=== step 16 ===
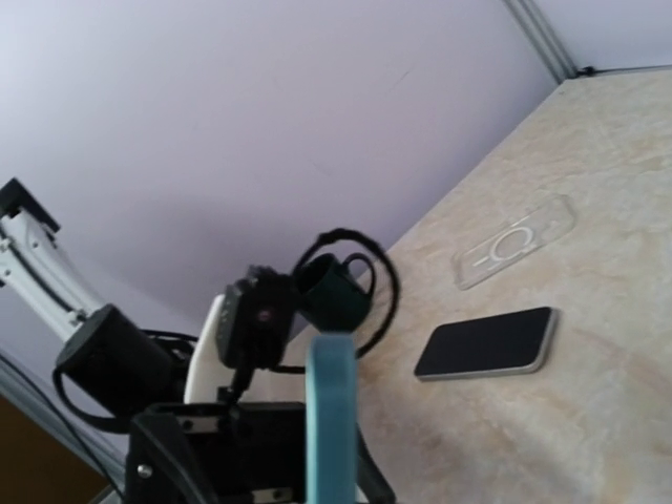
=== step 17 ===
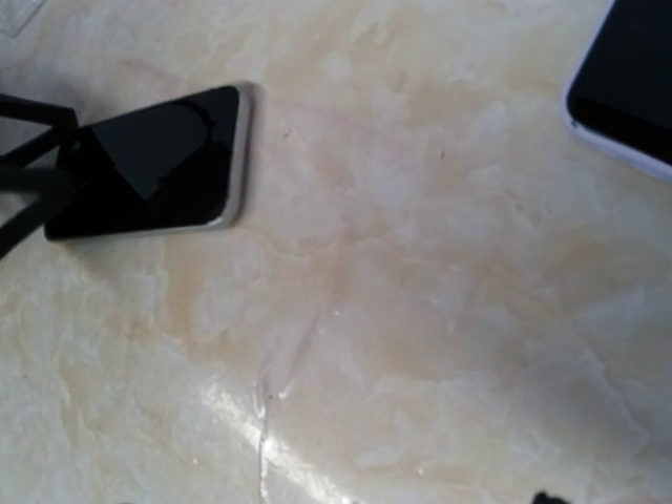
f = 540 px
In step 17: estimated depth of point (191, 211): 24.3 cm
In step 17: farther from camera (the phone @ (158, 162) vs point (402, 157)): the phone @ (158, 162)
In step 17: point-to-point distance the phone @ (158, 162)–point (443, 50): 14.8 cm
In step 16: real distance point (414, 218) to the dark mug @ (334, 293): 27.1 cm
